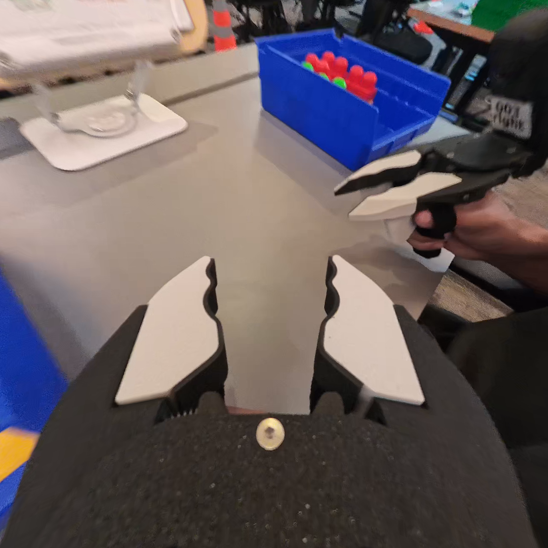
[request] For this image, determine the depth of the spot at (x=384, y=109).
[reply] About 48.3 centimeters.
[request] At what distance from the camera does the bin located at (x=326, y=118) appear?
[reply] About 38.6 centimeters.
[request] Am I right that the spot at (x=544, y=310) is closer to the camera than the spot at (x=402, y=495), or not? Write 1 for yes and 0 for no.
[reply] 0
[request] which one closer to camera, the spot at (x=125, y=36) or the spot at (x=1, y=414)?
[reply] The spot at (x=1, y=414).
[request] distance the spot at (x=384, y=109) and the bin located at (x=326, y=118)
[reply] About 19.4 centimeters.
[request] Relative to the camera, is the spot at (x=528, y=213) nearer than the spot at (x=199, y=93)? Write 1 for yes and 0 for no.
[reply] 0
